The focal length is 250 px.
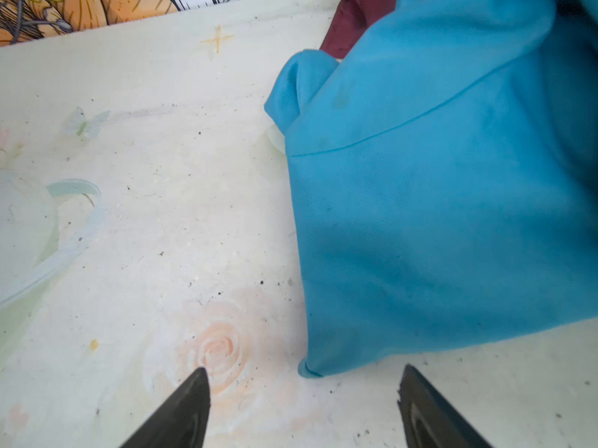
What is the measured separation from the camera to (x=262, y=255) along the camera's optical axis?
174 millimetres

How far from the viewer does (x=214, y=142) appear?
21.4 centimetres

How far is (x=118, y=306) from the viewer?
17.7cm

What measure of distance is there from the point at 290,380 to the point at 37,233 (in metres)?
0.23

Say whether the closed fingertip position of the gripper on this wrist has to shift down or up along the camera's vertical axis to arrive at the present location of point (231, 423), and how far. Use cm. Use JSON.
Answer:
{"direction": "down", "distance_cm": 5.4}

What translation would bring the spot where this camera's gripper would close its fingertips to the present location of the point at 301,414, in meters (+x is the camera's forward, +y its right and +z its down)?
(0.046, 0.000, 0.047)

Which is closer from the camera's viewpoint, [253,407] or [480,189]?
[480,189]

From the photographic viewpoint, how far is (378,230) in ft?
0.44

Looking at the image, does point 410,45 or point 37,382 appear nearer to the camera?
point 410,45

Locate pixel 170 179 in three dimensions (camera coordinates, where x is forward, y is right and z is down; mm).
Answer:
(208, -104, -33)

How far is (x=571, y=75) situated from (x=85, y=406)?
1.040 ft

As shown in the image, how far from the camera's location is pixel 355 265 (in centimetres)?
14.0

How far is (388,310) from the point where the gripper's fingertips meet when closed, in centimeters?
6.5

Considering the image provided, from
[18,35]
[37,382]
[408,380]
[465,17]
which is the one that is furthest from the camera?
[18,35]

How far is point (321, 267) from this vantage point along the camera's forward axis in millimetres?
144

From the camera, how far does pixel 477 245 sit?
0.411 feet

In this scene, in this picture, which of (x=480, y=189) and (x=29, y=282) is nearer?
(x=480, y=189)

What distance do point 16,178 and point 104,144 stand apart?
8.4 centimetres

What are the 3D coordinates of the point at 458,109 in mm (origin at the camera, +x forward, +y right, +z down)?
(120, 76, -50)

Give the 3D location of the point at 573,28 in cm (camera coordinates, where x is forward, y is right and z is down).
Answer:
(11.8, 12.6, -8.4)

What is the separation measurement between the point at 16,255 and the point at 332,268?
252 millimetres

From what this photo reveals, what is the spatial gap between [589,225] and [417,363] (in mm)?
105

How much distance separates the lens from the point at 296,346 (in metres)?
0.15

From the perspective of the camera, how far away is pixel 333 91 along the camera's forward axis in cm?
13.7

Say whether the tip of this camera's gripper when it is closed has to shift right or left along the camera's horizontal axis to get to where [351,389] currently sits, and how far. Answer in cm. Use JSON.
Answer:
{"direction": "right", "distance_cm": 2.9}

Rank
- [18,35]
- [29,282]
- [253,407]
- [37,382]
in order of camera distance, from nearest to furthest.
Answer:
[253,407] < [37,382] < [29,282] < [18,35]

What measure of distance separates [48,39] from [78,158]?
0.17 meters
